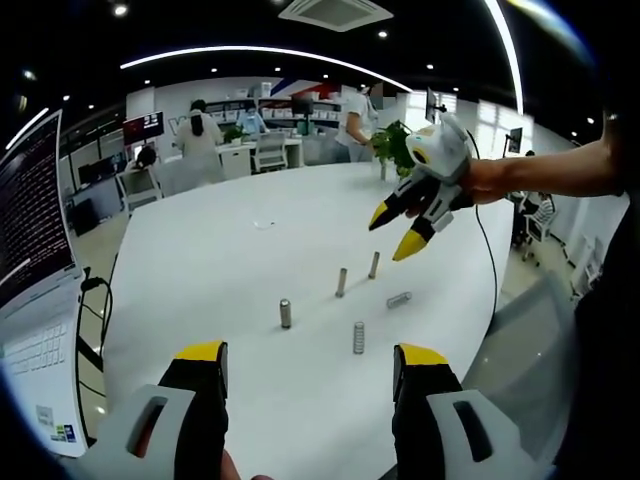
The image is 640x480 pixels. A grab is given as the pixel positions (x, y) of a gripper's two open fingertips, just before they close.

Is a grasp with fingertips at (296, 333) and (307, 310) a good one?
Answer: No

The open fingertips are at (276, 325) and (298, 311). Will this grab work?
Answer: Yes

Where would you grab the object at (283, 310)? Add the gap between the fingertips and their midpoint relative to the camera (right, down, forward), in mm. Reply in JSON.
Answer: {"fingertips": [[276, 303], [298, 329]], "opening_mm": 59, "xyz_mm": [-42, 97, 296]}

